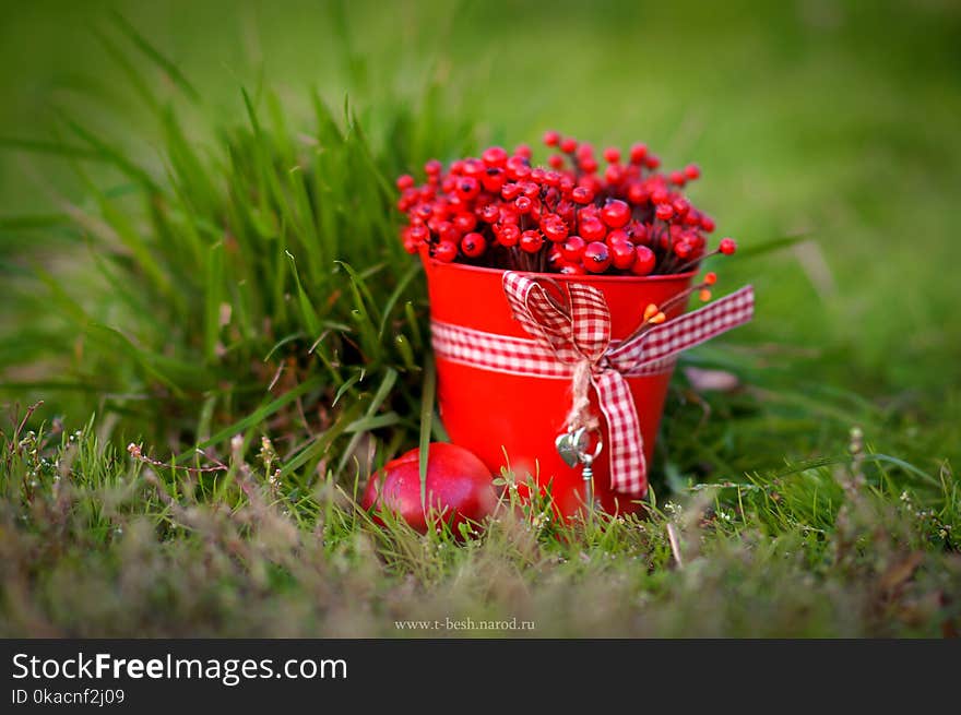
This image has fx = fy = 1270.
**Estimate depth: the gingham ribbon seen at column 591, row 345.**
~0.576 m

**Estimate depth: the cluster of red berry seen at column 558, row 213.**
~0.583 m

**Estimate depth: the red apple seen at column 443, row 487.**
~0.578 m

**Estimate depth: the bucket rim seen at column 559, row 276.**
~0.566 m

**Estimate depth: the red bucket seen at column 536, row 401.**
~0.590 m

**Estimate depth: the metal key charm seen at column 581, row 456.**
~0.585 m

